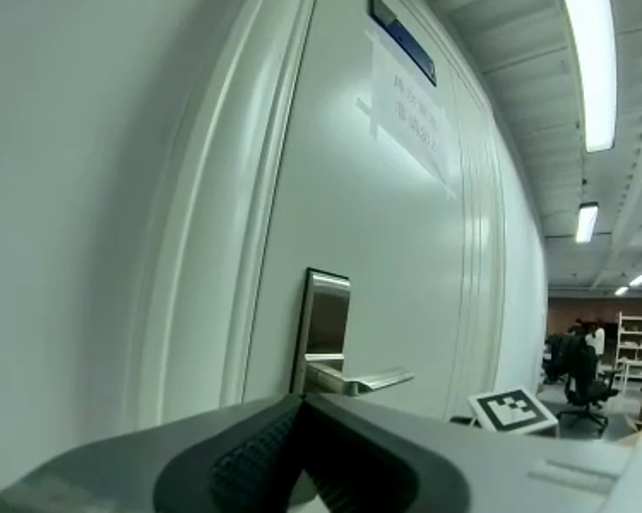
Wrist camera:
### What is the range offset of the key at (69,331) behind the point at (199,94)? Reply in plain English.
No key in view, so I can't say.

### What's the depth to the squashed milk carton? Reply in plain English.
I don't see the squashed milk carton anywhere in the frame.

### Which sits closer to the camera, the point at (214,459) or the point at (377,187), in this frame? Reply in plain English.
Between the point at (214,459) and the point at (377,187), the one that comes first in depth is the point at (214,459).

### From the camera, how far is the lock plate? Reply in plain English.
As far as I can tell, the lock plate is 0.305 m from the camera.

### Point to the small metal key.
I don't see the small metal key anywhere in the frame.

